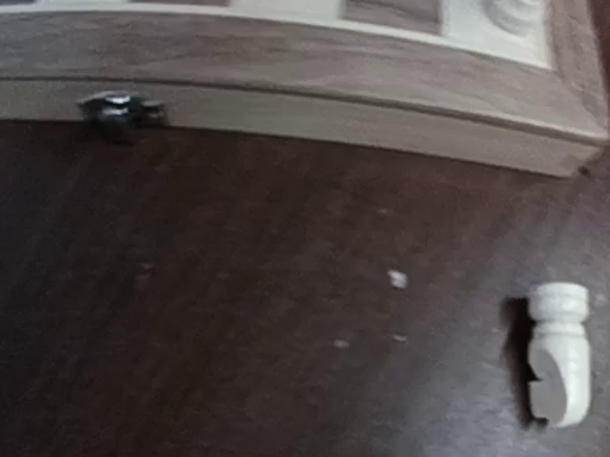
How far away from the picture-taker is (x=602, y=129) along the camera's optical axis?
139mm

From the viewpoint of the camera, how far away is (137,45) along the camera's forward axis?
5.45 inches

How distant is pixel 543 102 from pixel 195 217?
0.103 m

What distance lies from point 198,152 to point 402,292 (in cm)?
7.1

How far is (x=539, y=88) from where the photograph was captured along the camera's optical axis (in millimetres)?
142

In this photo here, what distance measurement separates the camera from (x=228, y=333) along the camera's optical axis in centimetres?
13.7

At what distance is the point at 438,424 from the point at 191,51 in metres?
0.119

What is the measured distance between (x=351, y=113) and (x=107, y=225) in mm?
74

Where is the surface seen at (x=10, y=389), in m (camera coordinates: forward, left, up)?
(0.128, 0.081, -0.041)

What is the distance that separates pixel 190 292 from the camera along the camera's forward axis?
0.140 metres

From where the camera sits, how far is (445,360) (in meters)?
0.137

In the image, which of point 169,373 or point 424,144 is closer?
point 169,373

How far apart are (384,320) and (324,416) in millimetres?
30

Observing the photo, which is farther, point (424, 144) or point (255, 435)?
point (424, 144)

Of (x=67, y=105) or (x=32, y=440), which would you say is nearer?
(x=32, y=440)

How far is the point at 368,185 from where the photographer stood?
0.505ft

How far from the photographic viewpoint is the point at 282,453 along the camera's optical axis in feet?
0.415

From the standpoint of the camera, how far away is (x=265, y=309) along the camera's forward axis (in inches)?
5.49

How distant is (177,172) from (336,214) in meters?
0.047

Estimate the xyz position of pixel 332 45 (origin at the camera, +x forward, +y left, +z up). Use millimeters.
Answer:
(141, -6, 50)

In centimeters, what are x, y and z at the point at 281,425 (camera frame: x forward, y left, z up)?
(12.9, 0.7, -4.9)
